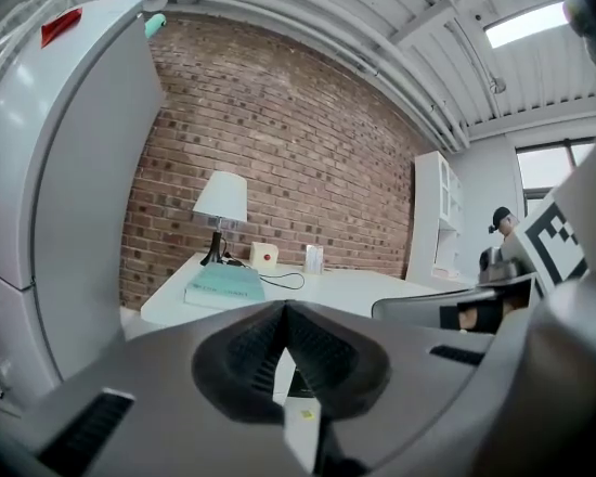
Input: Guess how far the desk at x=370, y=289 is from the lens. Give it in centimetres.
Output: around 67.0 centimetres
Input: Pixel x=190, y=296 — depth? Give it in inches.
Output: around 10.8 inches
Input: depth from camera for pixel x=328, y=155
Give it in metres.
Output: around 0.985 metres
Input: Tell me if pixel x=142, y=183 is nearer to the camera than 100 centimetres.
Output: yes
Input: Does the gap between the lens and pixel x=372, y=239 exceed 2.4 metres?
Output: no
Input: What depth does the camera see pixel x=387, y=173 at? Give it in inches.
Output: around 49.7 inches
